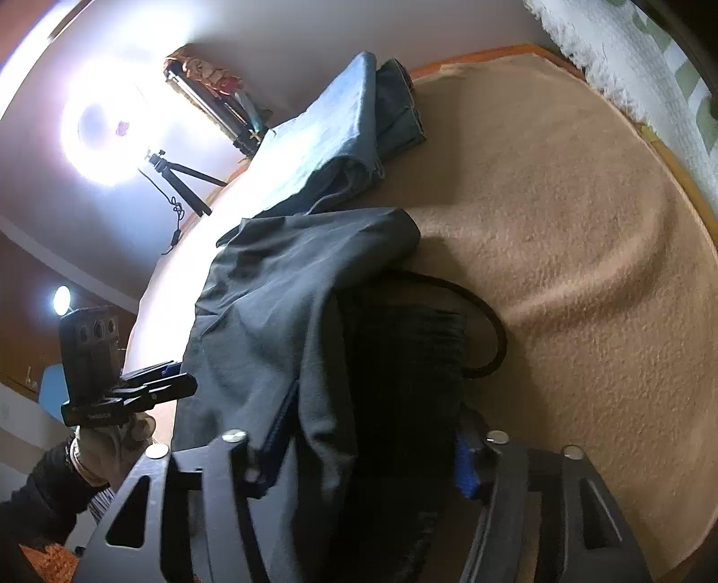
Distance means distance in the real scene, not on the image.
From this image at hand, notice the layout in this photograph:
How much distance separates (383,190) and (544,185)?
5.11 inches

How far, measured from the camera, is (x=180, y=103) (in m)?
0.370

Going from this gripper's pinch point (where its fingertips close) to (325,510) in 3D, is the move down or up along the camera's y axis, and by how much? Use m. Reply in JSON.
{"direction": "down", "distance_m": 0.037}

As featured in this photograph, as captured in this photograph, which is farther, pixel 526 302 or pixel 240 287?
pixel 240 287

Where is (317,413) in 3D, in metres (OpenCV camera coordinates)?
(-0.015, 0.038, 0.093)

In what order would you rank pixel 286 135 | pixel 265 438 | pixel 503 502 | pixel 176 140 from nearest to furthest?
1. pixel 503 502
2. pixel 265 438
3. pixel 286 135
4. pixel 176 140

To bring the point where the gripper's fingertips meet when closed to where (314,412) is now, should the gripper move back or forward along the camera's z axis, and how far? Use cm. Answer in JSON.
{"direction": "back", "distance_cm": 3.5}

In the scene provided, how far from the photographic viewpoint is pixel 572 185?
12.5 cm

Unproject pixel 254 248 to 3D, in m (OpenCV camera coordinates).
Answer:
(-0.087, -0.049, 0.216)

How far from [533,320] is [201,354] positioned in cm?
23.2

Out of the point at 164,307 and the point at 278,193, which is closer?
the point at 278,193

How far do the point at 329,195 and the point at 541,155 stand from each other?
0.172 metres

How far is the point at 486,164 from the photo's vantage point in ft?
0.559

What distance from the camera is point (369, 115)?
0.642 feet

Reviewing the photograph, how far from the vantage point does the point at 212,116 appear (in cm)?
38.9

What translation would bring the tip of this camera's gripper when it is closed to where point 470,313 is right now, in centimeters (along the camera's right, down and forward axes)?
(5.7, -3.3, 0.8)

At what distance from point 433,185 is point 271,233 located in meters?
0.135

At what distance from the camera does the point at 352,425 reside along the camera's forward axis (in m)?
0.095

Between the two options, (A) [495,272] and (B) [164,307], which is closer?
(A) [495,272]

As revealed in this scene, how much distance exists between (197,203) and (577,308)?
66.5 centimetres

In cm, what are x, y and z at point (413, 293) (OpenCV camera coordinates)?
(3.2, -0.8, 16.0)

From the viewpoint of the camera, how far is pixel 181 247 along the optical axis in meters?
0.591

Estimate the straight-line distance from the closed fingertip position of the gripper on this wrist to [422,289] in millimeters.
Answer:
66

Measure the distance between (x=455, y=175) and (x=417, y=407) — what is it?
0.555 ft

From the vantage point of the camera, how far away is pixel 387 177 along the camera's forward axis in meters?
0.223

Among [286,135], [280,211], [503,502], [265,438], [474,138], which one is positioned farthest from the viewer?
[286,135]

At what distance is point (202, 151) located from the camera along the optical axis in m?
0.503
